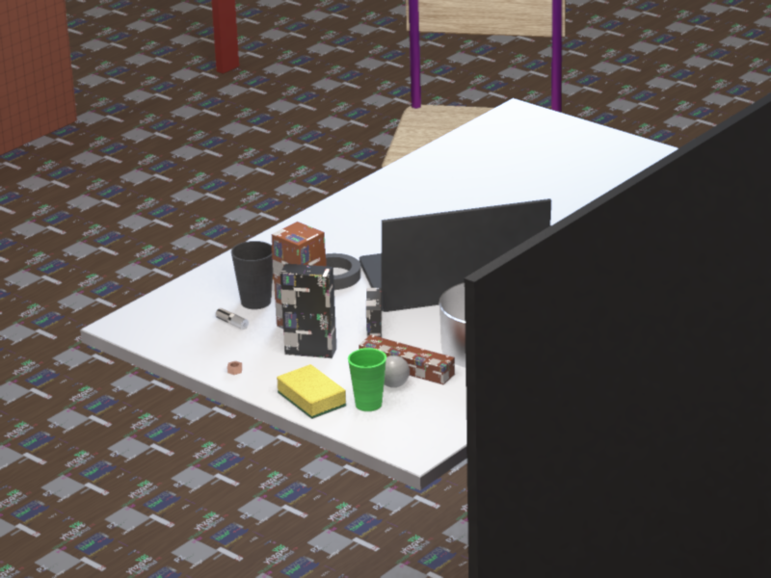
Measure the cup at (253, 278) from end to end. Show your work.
True span ≈ 13.1 cm
Edges: (250, 241), (256, 309)
Span in pixels = √((256 − 250)² + (309 − 241)²) = 68 px
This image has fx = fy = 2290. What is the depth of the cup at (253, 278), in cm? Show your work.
Distance from the camera = focal length × true span ÷ span in pixels = 2290 × 13.1 ÷ 68 = 441.2 cm
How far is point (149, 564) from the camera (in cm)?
514.3
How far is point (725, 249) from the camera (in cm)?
413.2
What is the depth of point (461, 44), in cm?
777.1
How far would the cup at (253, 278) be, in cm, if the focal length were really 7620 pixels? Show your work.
Distance from the camera = focal length × true span ÷ span in pixels = 7620 × 13.1 ÷ 68 = 1468.0 cm
